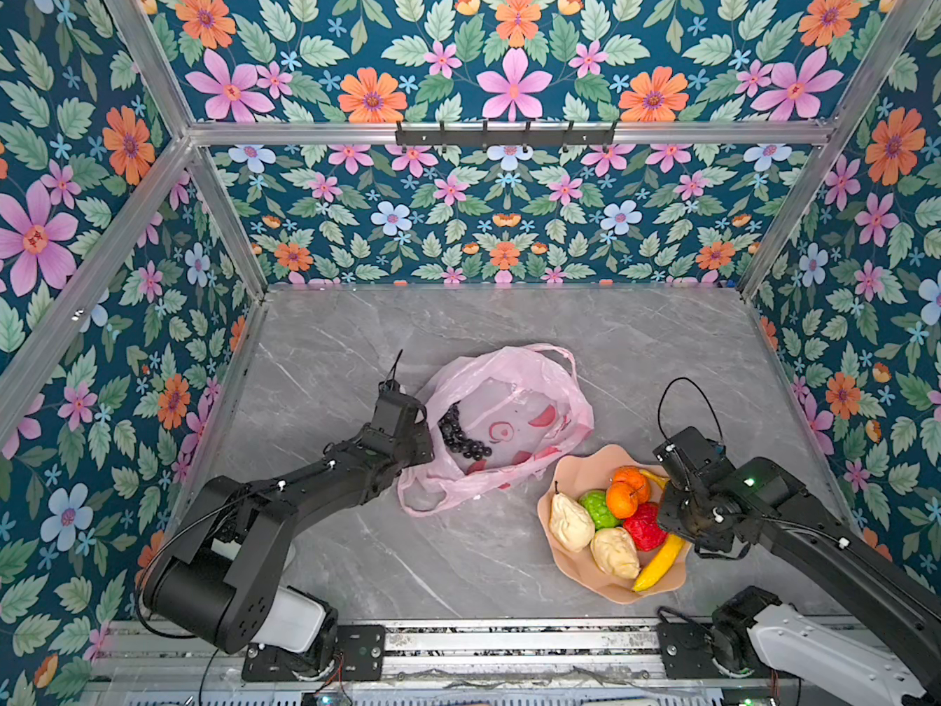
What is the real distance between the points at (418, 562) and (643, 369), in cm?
59.4
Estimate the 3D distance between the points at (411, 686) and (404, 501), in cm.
26.9
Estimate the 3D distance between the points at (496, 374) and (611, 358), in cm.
30.4
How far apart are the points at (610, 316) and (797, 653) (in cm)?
72.4
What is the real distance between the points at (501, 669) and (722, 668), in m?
0.316
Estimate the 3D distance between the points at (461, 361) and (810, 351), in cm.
72.3
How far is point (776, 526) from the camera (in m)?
0.522
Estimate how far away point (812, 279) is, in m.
1.043
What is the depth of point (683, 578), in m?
0.767
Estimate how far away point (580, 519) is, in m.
0.800
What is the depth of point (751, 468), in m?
0.575
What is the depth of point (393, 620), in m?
0.787
